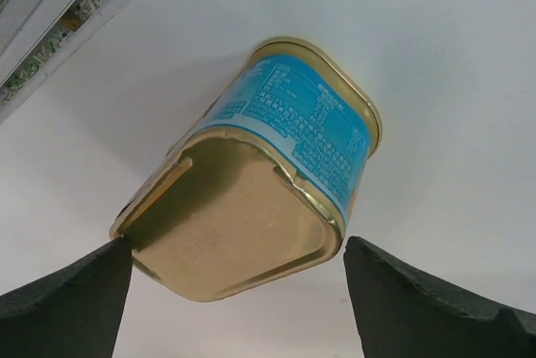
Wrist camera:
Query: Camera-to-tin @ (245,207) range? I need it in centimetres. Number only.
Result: 10.9
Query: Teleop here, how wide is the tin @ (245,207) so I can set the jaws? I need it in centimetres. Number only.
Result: 5.3
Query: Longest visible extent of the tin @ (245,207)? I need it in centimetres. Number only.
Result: 10.3
